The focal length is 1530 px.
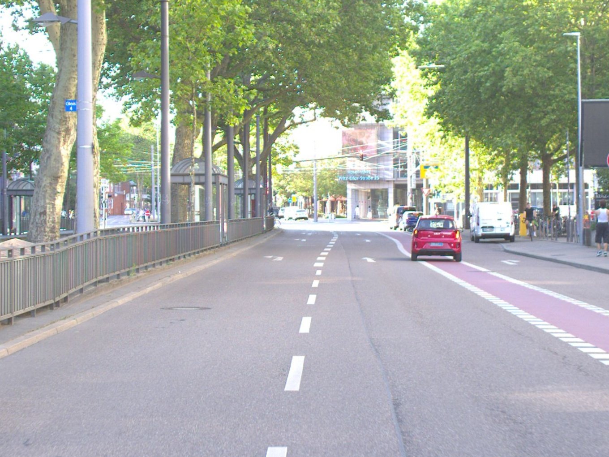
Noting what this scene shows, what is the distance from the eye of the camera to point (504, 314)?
74.6 feet

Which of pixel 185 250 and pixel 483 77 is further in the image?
pixel 483 77

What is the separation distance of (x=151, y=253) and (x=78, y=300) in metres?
8.75

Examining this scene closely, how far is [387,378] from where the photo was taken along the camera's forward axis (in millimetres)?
13756

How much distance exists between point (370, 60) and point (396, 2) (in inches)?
147

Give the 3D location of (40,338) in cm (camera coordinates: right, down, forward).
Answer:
(-292, 121, 1690)

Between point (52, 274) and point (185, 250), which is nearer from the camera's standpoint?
point (52, 274)

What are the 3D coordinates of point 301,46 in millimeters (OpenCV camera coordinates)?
(-133, -6771, 57545)

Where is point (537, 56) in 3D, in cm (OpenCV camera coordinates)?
(1183, -867, 7821)

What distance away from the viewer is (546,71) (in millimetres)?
77356

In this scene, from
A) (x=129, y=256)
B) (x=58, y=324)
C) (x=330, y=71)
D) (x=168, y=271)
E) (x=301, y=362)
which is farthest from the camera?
(x=330, y=71)

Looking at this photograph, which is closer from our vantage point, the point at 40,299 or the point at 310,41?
the point at 40,299

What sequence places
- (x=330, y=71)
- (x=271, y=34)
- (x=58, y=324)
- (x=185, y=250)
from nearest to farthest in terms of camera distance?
(x=58, y=324), (x=185, y=250), (x=271, y=34), (x=330, y=71)

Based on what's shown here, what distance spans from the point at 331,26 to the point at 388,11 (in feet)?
13.8

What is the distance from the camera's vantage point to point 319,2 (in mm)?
56117

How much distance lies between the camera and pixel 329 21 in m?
57.2

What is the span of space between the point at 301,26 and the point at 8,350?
134 feet

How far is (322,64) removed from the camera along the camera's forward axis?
60.9 meters

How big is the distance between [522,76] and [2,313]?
202ft

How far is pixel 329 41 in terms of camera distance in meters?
56.7

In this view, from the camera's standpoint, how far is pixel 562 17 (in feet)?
256

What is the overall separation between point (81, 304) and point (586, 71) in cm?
5924

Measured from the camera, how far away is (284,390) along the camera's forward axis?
41.7 feet
